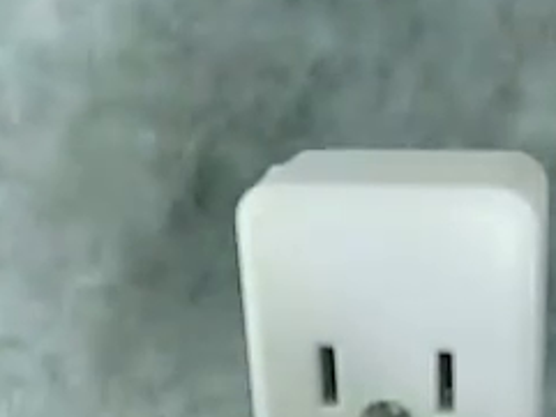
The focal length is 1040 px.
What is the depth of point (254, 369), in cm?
11.6
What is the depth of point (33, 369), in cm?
17.8
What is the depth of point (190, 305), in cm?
16.7
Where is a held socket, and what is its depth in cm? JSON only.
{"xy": [395, 344], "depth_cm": 11.0}
